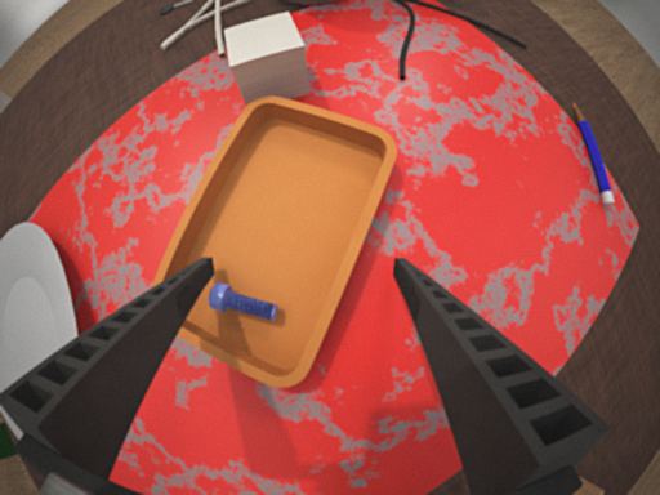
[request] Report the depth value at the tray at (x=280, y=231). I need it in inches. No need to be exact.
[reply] 5 in.
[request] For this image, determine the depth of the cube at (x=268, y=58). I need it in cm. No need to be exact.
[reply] Roughly 12 cm from the viewpoint.
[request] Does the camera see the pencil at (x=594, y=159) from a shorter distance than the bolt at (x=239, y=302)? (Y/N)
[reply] N
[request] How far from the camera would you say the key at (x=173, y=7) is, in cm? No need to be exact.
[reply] Approximately 18 cm.
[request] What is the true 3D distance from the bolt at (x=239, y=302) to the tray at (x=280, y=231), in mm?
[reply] Just about 38 mm.
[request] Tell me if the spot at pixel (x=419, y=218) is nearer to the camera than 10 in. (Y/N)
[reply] Y
